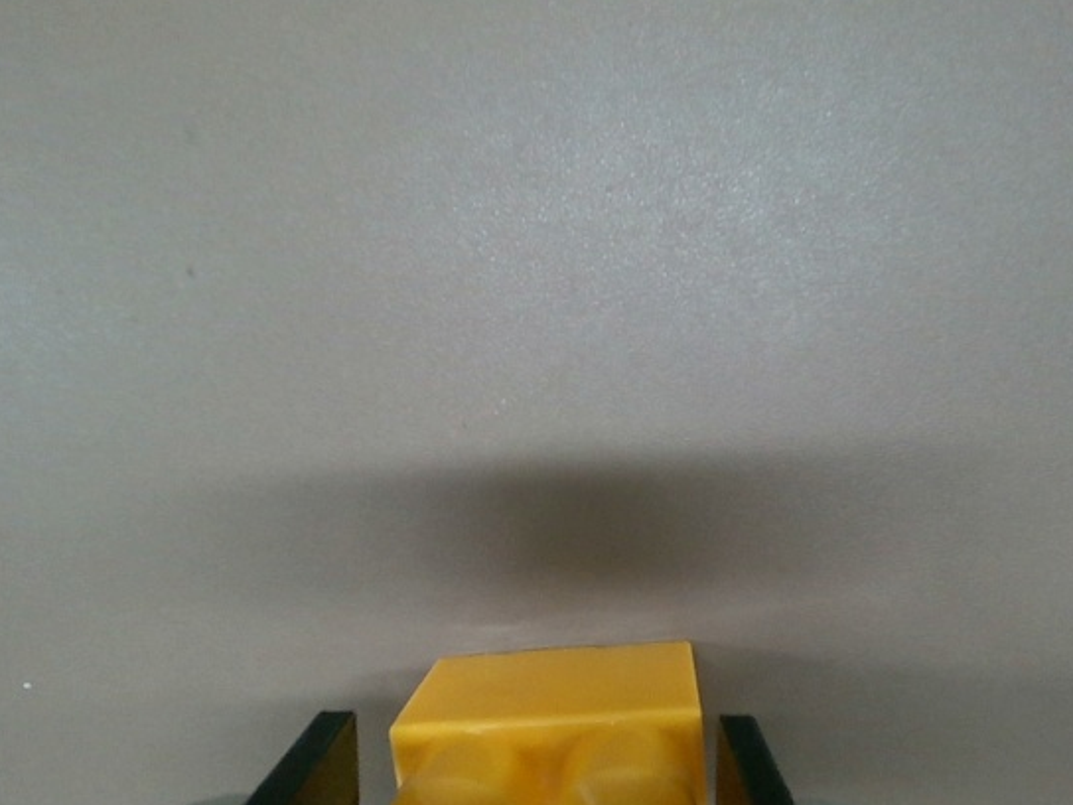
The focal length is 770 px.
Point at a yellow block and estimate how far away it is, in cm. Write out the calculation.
Pixel: (537, 752)
Edge pixels: (402, 786), (703, 769)
Apparent span = √((703 − 402)² + (786 − 769)²) = 301 px
True span ≈ 5.7 cm
Depth = focal length × true span / apparent span = 770 × 5.7 / 301 = 14.6 cm
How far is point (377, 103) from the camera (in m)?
0.172
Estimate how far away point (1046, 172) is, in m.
0.165
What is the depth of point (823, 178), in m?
0.168
